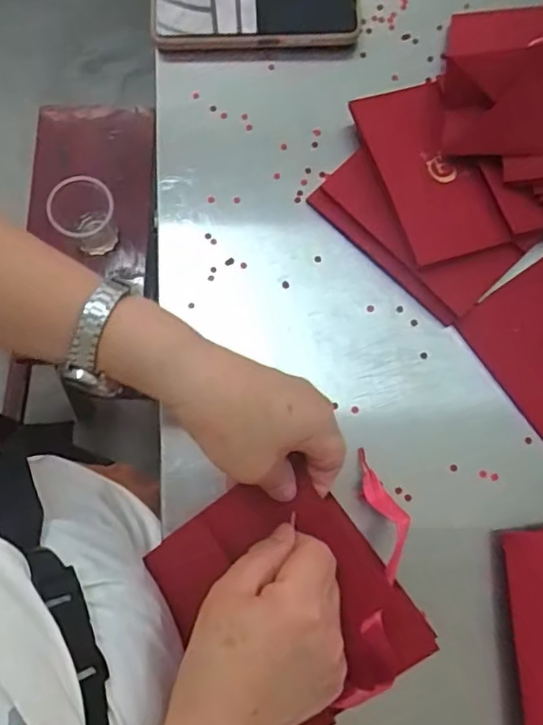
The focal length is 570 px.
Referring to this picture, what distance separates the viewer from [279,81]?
0.46 m

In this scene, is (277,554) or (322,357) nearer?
(277,554)

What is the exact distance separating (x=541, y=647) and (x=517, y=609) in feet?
0.08

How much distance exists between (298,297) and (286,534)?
0.17 m

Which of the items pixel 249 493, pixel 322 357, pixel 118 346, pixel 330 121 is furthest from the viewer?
pixel 330 121

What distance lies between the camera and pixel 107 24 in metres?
1.44

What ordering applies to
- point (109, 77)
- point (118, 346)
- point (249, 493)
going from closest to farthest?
point (118, 346) < point (249, 493) < point (109, 77)

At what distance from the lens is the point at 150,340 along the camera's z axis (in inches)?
10.69

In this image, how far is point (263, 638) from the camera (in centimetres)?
27.2

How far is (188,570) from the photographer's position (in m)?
0.35

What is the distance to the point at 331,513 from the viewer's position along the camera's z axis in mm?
337

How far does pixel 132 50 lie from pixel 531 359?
4.530 feet

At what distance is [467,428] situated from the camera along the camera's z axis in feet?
1.29

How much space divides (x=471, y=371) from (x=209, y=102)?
287mm

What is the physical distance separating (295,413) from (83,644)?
15.3 cm

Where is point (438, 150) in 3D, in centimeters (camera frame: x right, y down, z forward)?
(12.4, -15.8, 42.3)

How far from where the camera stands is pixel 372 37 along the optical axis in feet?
1.53

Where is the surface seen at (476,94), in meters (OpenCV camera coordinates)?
(0.146, -0.191, 0.405)

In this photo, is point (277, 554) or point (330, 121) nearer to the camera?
point (277, 554)

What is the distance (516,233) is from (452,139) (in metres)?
0.09

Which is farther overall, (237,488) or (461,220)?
(461,220)

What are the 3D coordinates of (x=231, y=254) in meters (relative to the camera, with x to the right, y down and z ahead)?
(-0.029, -0.080, 0.419)

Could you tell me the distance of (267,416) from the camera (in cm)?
28.6
